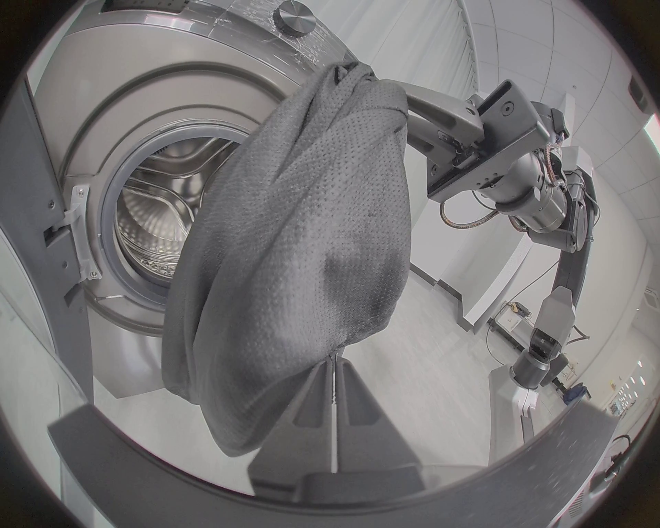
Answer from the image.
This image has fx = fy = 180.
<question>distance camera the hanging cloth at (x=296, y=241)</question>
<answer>~6.5 centimetres.</answer>
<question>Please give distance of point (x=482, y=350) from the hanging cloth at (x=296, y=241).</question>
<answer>~207.9 centimetres.</answer>
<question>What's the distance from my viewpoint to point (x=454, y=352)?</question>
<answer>~108.2 centimetres.</answer>
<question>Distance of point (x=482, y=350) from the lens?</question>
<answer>~126.4 centimetres.</answer>
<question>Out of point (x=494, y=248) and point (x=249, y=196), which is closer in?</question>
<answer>Point (x=249, y=196).</answer>
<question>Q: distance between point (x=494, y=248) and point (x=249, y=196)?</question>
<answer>~265.6 centimetres.</answer>
